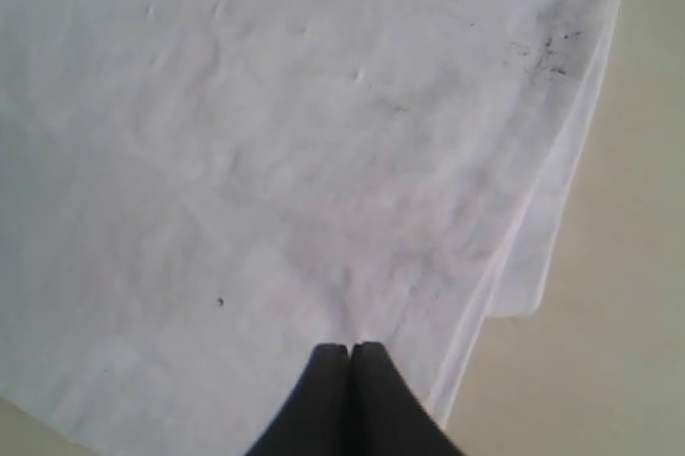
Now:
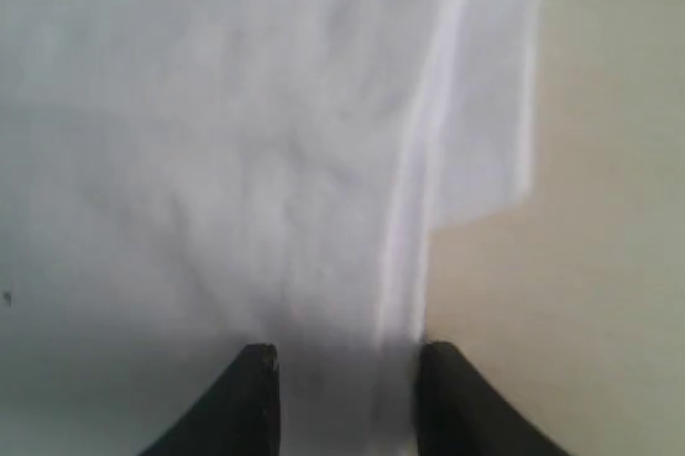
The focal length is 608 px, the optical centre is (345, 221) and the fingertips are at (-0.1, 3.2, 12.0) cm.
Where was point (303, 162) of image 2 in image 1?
[428, 269]
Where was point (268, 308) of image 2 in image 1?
[385, 338]
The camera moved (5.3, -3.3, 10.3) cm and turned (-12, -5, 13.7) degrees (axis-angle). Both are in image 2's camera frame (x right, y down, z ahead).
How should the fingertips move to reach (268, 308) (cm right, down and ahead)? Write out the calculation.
Same point in image 1: (385, 338)
Lens distortion: small
Without the rotation = (385, 338) rotated by (12, 5, -13.7) degrees = (449, 192)
Disparity in x = 449 − 268 = 181 px
Pixels from centre = 449 − 345 = 104 px
Depth = (focal length × move right − pixels from centre × move ahead) / disparity = (608 × 5.3 − 104 × 10.3) / 181 = (3222.4 − 1071.2) / 181 = 2151.2 / 181 = 11.9 cm
Right of the camera = (x − centre x) × depth / focal length = (268 − 345) × 11.9 / 608 = -1.5 cm
Down from the camera = (y − centre y) × depth / focal length = (308 − 221) × 11.9 / 608 = 1.7 cm
Offset = (right, down, depth) − fingertips = (-1.5, 1.7, 11.9) − (-0.1, 3.2, 12.0) = (-1.4, -1.5, -0.1) cm
Between the fingers? maybe
